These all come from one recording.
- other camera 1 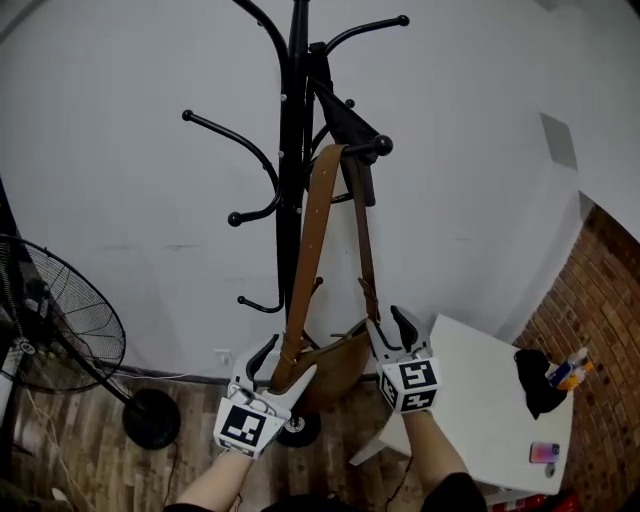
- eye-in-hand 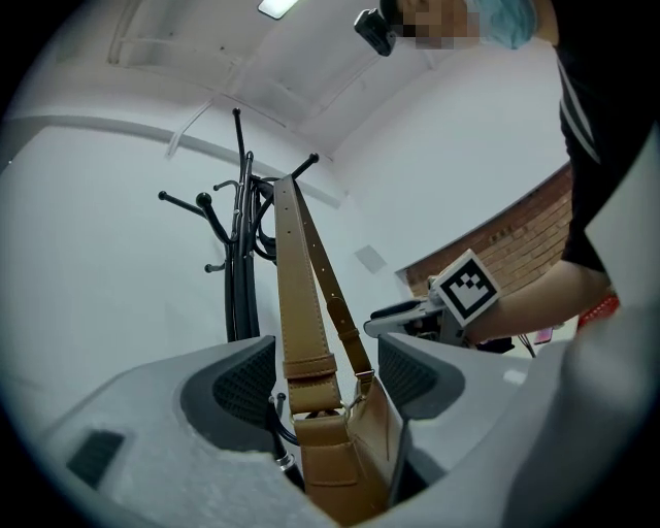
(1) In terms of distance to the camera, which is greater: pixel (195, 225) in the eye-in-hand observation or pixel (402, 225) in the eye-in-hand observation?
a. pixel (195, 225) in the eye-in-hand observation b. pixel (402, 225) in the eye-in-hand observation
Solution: b
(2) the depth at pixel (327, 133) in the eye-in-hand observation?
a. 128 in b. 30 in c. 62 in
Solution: c
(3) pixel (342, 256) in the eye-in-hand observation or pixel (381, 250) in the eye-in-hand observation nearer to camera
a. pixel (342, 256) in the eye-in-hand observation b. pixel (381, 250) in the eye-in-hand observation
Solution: a
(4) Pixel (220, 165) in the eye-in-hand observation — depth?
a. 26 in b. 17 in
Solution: a
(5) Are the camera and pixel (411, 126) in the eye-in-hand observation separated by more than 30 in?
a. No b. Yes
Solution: b
